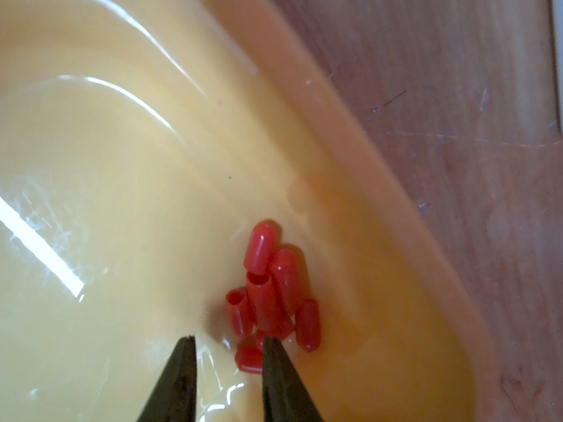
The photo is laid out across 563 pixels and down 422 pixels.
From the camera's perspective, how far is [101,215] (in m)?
0.084

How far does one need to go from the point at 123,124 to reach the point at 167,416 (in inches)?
3.04

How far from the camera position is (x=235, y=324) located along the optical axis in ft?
0.363

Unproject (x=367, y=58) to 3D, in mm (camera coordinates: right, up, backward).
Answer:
(31, 54, -108)

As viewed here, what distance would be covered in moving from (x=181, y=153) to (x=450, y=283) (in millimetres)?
154

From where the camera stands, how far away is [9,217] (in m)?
0.073

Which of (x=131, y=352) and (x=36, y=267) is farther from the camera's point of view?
(x=131, y=352)

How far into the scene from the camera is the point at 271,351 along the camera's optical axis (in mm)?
87

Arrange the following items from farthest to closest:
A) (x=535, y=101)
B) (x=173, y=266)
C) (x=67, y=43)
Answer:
(x=535, y=101) > (x=173, y=266) > (x=67, y=43)

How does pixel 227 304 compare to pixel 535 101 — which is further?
pixel 535 101

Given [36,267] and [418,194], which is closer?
[36,267]

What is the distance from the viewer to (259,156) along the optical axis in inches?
3.93

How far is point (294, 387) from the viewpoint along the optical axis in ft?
0.241

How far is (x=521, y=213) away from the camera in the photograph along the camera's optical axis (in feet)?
0.548

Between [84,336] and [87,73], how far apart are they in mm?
88

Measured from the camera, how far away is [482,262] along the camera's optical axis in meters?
0.167

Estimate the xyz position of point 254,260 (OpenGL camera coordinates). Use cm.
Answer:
(-1.1, -1.8, -10.5)

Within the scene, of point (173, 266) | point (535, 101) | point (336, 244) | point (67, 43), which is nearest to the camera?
point (67, 43)

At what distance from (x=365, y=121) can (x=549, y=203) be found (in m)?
0.128

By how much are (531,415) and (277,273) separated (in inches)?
10.00

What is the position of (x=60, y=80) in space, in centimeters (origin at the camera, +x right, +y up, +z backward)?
(-6.6, 3.6, -6.9)

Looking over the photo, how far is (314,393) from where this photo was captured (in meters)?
0.136

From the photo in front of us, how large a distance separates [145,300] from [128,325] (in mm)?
12
